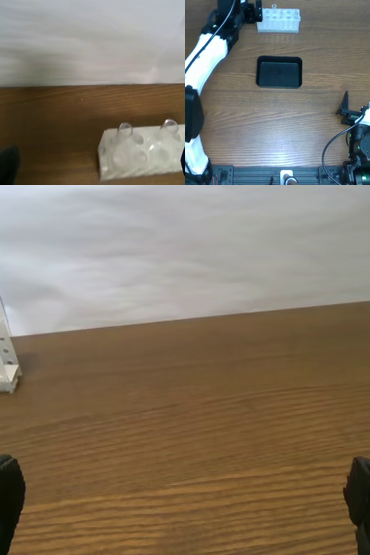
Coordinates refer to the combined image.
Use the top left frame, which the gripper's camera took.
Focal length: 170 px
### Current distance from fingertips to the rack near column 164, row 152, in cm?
The fingertips are 15.4 cm from the rack near column 164, row 152.

